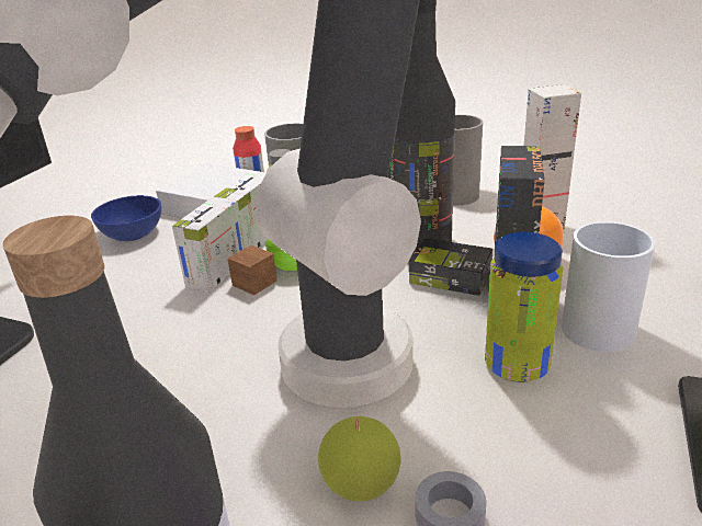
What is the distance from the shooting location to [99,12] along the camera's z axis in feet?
1.389

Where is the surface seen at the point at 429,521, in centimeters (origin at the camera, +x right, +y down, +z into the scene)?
(5.4, 17.9, 44.5)

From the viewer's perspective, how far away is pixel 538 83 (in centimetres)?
143.8

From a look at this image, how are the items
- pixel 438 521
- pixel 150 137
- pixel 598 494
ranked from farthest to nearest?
1. pixel 150 137
2. pixel 598 494
3. pixel 438 521

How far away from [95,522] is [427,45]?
1.903ft

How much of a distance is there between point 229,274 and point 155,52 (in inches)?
56.53

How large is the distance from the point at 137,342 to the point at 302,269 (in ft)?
0.781

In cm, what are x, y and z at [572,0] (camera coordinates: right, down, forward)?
(81.4, -96.7, 236.3)

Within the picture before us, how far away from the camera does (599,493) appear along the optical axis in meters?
0.480

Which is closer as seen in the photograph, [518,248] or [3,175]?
[518,248]

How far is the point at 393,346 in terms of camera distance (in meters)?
0.590

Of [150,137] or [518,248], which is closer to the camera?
[518,248]

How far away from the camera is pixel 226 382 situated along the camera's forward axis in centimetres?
61.3

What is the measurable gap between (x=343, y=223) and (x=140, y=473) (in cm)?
26.6

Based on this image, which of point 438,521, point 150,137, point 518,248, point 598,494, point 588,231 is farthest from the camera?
point 150,137

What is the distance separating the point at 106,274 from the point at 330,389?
1.281 ft

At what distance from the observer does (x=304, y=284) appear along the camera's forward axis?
1.816 ft

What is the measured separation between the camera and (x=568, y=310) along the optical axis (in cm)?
63.1

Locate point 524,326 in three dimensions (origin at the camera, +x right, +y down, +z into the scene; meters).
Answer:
(0.149, 0.054, 0.551)

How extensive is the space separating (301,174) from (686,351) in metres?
0.406

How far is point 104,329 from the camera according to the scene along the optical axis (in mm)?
239

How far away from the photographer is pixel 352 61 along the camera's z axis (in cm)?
46.4

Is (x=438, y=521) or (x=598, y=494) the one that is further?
(x=598, y=494)
